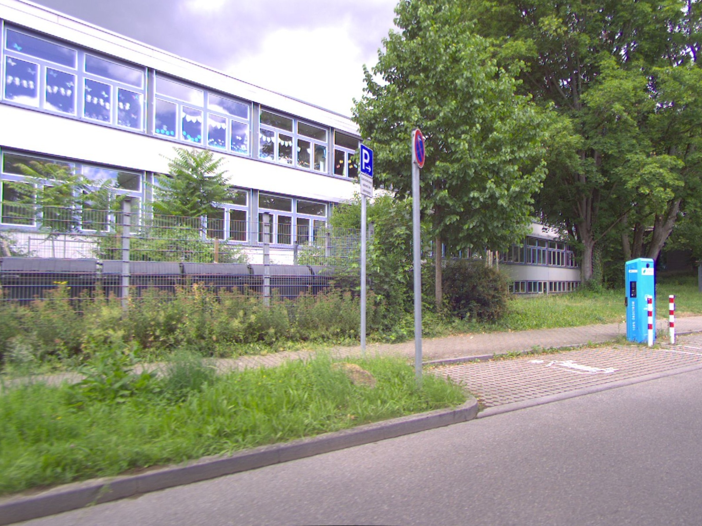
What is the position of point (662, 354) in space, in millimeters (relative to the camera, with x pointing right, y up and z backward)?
(5613, -1587, -7778)

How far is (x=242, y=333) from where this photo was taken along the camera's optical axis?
7.45 meters

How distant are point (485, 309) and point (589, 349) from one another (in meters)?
3.09

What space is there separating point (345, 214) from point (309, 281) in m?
4.75

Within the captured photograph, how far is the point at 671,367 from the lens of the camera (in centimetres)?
665

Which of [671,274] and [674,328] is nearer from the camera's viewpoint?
[674,328]

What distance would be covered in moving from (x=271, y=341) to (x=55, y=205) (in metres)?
7.64

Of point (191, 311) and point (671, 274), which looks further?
point (671, 274)

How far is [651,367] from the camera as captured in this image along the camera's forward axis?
661 cm

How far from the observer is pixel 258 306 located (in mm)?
7514

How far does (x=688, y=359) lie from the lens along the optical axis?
730 centimetres

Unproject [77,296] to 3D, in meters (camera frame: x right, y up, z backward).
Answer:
(-4.23, -0.51, -6.68)

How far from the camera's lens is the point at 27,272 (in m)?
6.74

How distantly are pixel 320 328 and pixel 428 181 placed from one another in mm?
4565

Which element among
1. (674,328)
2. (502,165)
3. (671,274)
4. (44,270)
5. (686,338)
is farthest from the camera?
(671,274)

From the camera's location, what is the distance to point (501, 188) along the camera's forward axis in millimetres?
8426

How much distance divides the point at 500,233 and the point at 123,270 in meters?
7.68

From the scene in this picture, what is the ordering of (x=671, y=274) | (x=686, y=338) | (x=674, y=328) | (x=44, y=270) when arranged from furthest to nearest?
(x=671, y=274) > (x=674, y=328) > (x=686, y=338) > (x=44, y=270)

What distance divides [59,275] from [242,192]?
47.6 ft

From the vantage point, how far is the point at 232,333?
706 cm

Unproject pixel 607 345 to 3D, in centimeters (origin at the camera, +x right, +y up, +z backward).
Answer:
(514, -159, -865)

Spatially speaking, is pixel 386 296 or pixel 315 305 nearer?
pixel 315 305

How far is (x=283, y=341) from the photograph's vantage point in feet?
25.4
